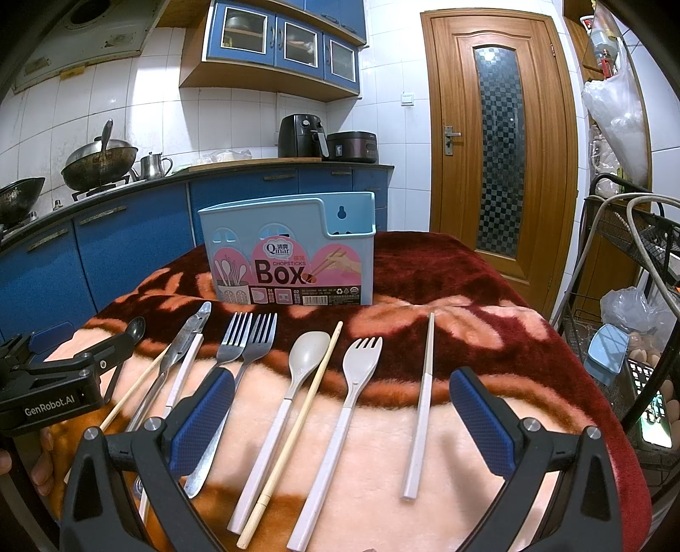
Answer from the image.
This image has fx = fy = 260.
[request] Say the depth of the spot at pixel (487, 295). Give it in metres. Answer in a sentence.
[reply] The spot at pixel (487, 295) is at a depth of 0.294 m.
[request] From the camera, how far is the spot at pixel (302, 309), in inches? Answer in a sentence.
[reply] The range from the camera to the spot at pixel (302, 309) is 10.3 in.
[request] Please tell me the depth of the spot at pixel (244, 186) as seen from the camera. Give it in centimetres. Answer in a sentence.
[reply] From the lens, the spot at pixel (244, 186) is about 80.7 cm away.
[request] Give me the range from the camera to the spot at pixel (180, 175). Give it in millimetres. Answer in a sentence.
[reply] The z-distance from the camera to the spot at pixel (180, 175) is 598 mm.
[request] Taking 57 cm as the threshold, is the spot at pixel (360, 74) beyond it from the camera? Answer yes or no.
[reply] yes
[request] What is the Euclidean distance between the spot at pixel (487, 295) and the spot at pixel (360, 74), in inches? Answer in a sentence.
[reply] As the crow flies, the spot at pixel (487, 295) to the spot at pixel (360, 74) is 70.8 in.
